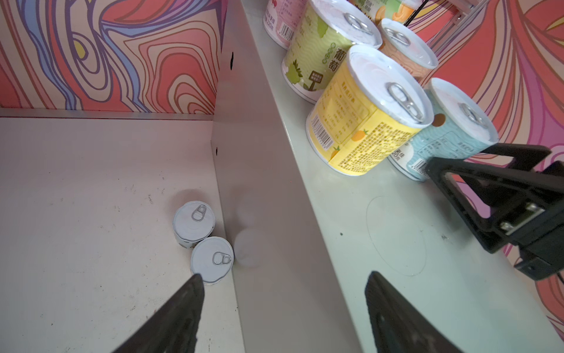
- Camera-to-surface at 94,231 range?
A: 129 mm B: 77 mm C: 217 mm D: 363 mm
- D
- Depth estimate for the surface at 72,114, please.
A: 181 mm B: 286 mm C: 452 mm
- C
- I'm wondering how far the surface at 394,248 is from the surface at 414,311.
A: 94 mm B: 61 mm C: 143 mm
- A
